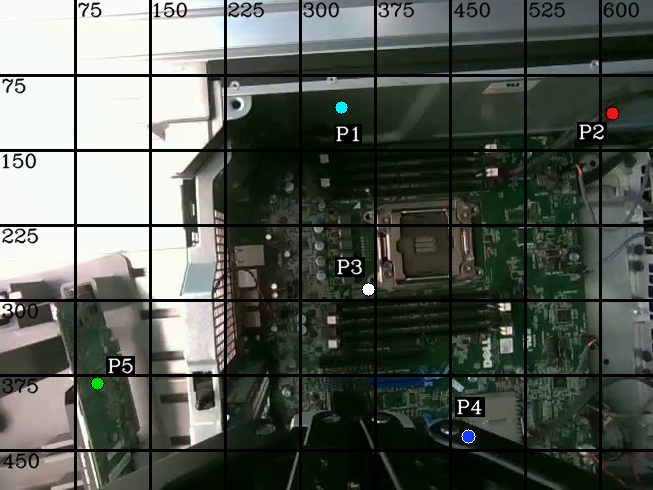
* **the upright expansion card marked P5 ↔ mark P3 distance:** 232 mm
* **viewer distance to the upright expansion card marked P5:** 311 mm
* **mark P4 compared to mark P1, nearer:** Mark P4
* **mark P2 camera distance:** 287 mm
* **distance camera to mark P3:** 356 mm
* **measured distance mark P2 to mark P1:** 196 mm
